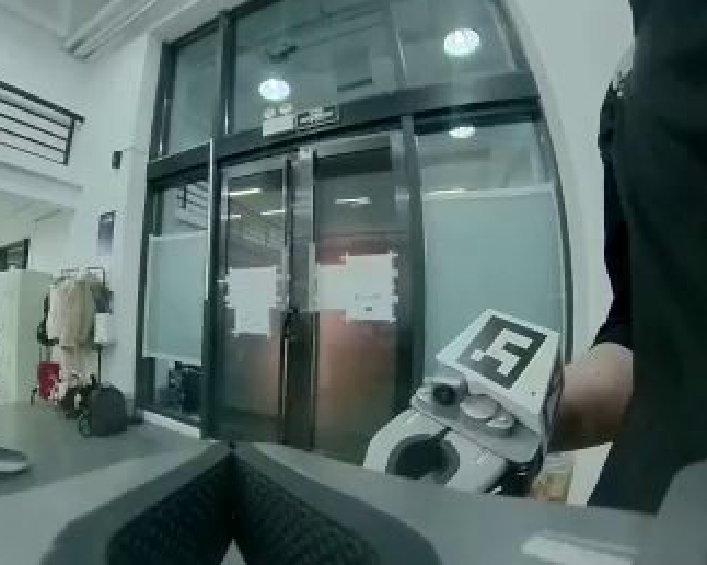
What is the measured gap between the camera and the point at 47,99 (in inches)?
103.88

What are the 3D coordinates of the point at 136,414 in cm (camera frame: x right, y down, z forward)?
(-209.5, 139.6, 270.7)

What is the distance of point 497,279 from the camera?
221.9cm

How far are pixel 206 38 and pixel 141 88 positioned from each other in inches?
41.27

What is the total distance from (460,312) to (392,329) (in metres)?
0.454

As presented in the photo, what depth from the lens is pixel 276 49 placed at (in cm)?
294.5

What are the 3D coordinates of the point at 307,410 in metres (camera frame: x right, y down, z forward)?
(-0.306, 0.966, 2.415)

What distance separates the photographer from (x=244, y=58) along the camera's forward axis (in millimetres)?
3049

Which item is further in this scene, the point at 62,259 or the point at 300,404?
the point at 62,259

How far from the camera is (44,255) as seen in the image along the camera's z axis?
10.609ft

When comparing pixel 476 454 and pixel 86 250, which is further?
pixel 86 250

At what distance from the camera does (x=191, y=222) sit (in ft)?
9.668

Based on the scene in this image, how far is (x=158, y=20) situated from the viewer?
295.6 cm

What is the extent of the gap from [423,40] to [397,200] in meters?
1.490

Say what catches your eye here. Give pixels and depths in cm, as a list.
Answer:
- bag (106, 410): 221.6 cm

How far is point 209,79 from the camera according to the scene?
123.06 inches

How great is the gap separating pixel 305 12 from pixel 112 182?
9.105 ft
